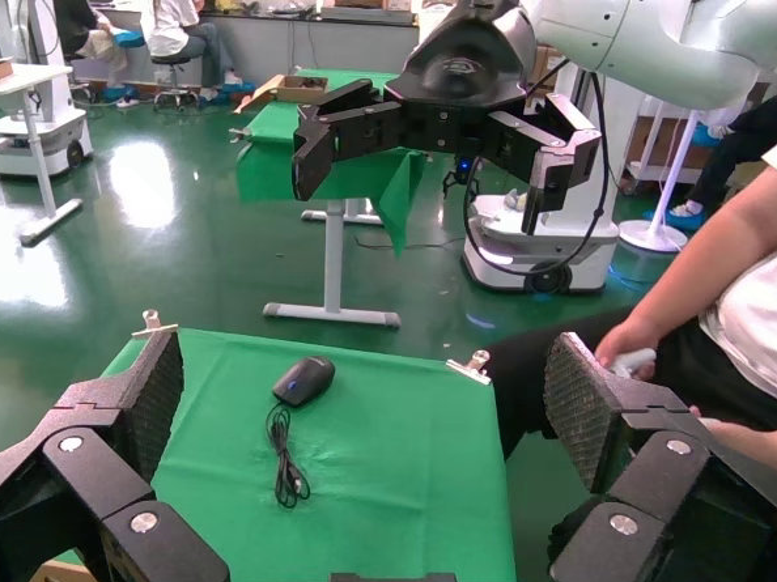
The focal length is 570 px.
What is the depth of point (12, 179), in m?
3.483
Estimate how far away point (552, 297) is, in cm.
260.0
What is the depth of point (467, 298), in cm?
255.1
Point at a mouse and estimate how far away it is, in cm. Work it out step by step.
Position in the image: (304, 382)
Edge pixels: (282, 404), (327, 358)
Span in the image = sqrt((327 - 282)^2 + (404 - 358)^2) = 64 px
Physical span ≈ 9.8 cm
Distance from the camera = focal length * physical span / span in the image = 570 * 9.8 / 64 = 87.3 cm
